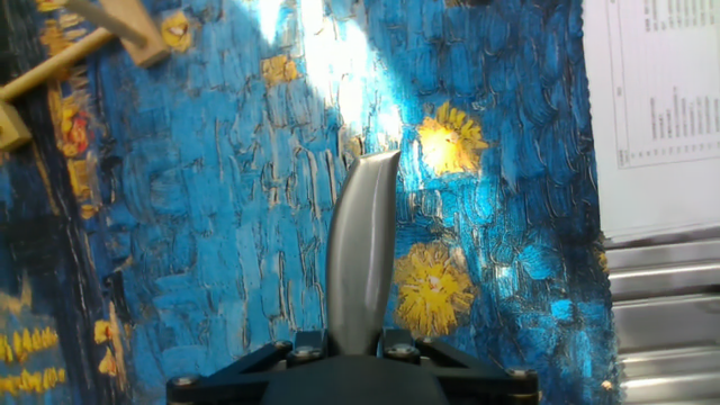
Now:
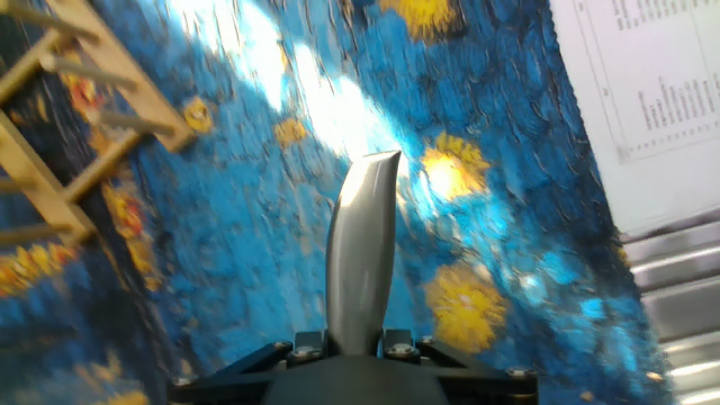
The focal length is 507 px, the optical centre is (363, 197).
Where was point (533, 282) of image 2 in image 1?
[507, 274]
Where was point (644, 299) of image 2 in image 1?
[614, 308]
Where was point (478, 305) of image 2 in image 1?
[447, 289]
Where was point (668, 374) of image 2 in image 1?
[622, 384]
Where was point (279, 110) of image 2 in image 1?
[271, 43]
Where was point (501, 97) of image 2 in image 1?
[513, 76]
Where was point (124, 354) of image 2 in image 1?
[39, 286]
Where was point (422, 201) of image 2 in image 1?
[410, 173]
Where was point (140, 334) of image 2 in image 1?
[66, 267]
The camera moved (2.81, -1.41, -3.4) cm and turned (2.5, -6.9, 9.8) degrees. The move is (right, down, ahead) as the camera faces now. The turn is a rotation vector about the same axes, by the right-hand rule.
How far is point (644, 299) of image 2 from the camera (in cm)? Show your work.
Same point in image 1: (614, 308)
Lens distortion: small
Without the rotation = (614, 308) rotated by (-2.5, 6.9, -9.8) degrees = (717, 287)
Parallax in x = 717 - 644 = 73 px
Pixels from centre = 717 - 363 = 354 px
Depth = (focal length * move right - pixels from centre * move ahead) / parallax = (507 * 2.81 - 354 * (-3.4)) / 73 = (1424.67 - (-1203.6)) / 73 = 2628.27 / 73 = 36.0 cm
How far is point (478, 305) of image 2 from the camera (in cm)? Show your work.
Same point in image 1: (447, 289)
Lens distortion: small
Without the rotation = (447, 289) rotated by (-2.5, 6.9, -9.8) degrees = (529, 293)
Parallax in x = 529 - 478 = 51 px
Pixels from centre = 529 - 363 = 166 px
Depth = (focal length * move right - pixels from centre * move ahead) / parallax = (507 * 2.81 - 166 * (-3.4)) / 51 = (1424.67 - (-564.4)) / 51 = 1989.07 / 51 = 39.0 cm
